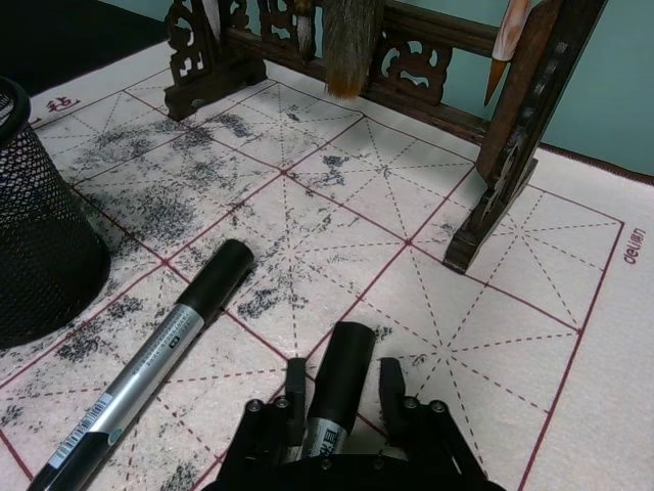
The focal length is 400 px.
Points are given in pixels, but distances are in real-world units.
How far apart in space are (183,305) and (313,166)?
14.0 centimetres

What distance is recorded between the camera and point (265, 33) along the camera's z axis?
0.923 feet

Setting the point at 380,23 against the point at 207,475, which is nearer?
the point at 207,475

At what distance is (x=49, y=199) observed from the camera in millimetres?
177

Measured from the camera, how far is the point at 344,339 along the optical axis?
18.1 cm

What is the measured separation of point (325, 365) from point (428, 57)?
0.169 m

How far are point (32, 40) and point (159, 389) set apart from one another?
1.476ft

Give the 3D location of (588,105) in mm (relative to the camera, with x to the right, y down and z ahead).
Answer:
(186, -99, 282)

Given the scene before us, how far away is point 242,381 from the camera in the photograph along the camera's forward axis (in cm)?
18.3

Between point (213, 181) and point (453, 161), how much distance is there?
0.172 meters

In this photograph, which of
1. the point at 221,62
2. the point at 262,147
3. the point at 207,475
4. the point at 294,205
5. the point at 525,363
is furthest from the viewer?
the point at 221,62

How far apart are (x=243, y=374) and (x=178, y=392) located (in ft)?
0.097

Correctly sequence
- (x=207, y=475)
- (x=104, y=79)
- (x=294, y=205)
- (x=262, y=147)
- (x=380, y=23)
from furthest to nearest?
(x=104, y=79)
(x=262, y=147)
(x=294, y=205)
(x=380, y=23)
(x=207, y=475)

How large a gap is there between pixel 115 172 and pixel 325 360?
20.5cm

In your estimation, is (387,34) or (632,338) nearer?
(632,338)

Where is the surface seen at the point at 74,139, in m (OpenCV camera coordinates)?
(-0.194, -0.082, 0.309)

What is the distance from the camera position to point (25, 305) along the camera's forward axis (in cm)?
18.2

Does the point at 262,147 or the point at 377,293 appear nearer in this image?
the point at 377,293

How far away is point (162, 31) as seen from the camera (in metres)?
0.449

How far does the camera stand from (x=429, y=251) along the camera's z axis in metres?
0.235

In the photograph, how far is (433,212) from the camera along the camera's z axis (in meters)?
0.257

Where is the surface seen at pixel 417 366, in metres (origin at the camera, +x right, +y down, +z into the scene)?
(0.043, 0.057, 0.188)

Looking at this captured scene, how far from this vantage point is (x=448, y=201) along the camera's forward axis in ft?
0.865
